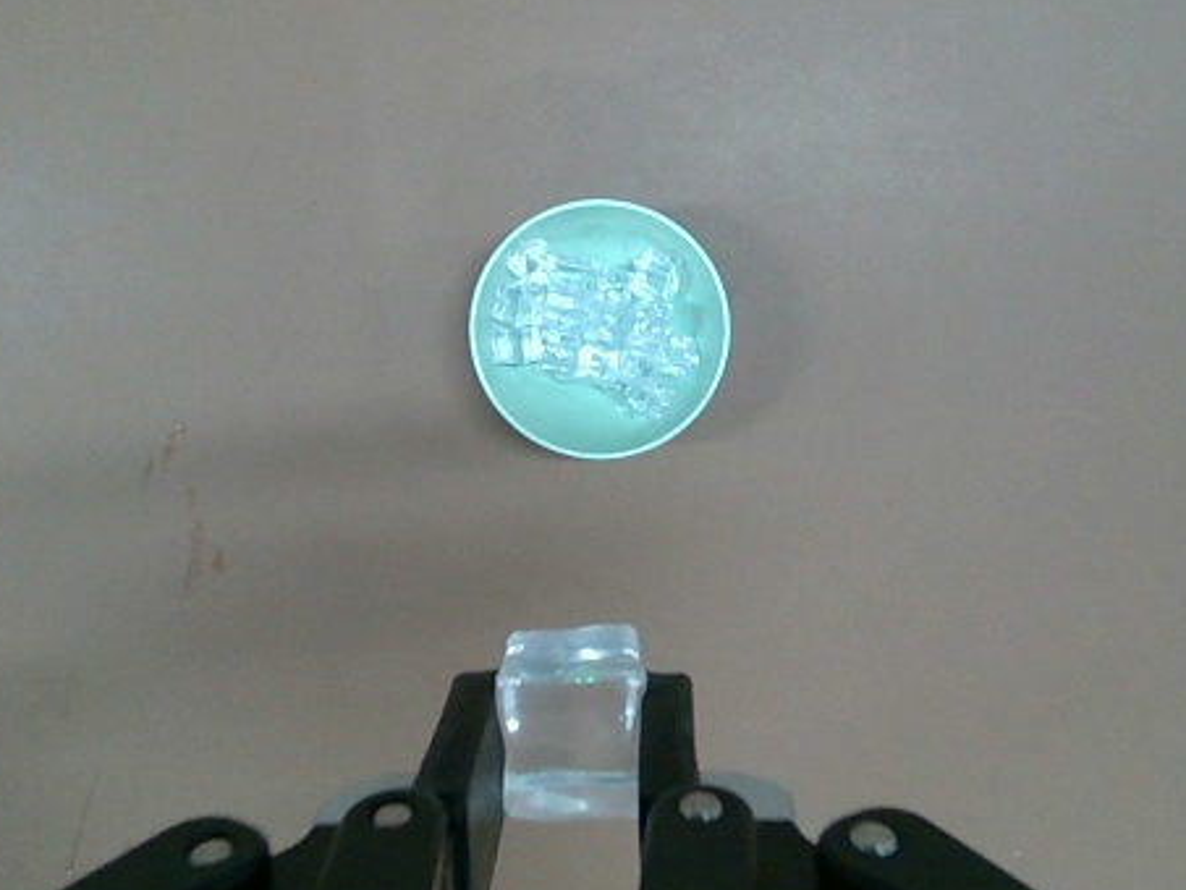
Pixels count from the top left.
The answer for where the ice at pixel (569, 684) is vertically in the image relative to the pale green bowl at pixel (569, 420) is down.
toward the pale green bowl at pixel (569, 420), the camera-relative depth direction for the ice: farther
